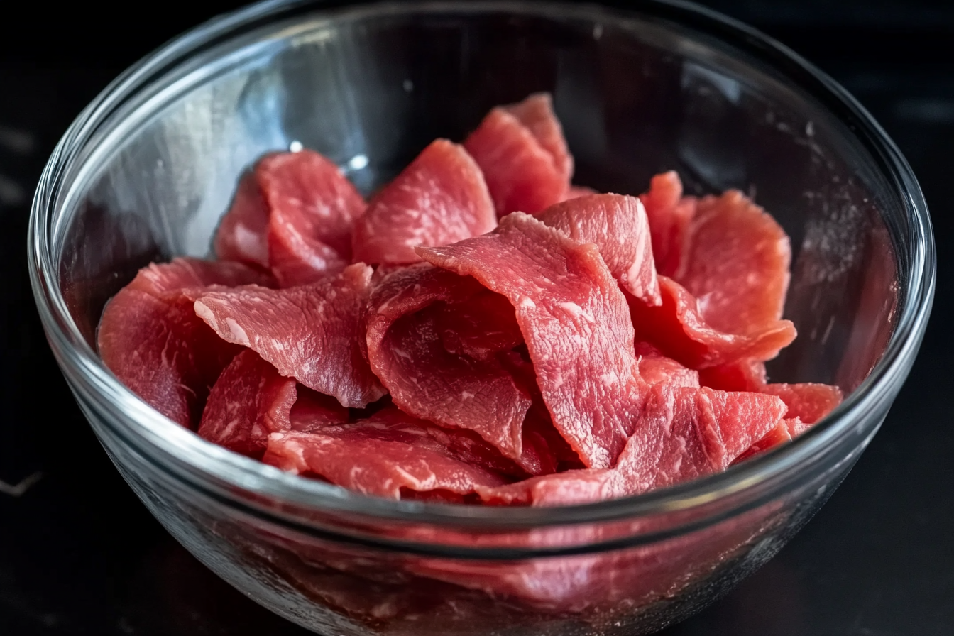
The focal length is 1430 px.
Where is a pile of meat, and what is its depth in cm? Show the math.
Location: (470, 329)
Edge pixels: (104, 318), (791, 335)
Apparent span = √((791 − 104)² + (335 − 318)²) = 687 px
True span ≈ 15.6 cm
Depth = focal length × true span / apparent span = 1430 × 15.6 / 687 = 32.5 cm
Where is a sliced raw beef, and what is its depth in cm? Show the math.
Location: (659, 446)
Edge pixels: (488, 500), (779, 400)
Apparent span = √((779 − 488)² + (500 − 400)²) = 308 px
True span ≈ 6.6 cm
Depth = focal length × true span / apparent span = 1430 × 6.6 / 308 = 30.6 cm
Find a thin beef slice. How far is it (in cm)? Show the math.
Location: (561, 327)
Edge pixels: (502, 220), (624, 443)
Apparent span = √((624 − 502)² + (443 − 220)²) = 254 px
True span ≈ 5.5 cm
Depth = focal length × true span / apparent span = 1430 × 5.5 / 254 = 31.0 cm
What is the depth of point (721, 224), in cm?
38.2
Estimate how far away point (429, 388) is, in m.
0.318
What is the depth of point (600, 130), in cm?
43.2
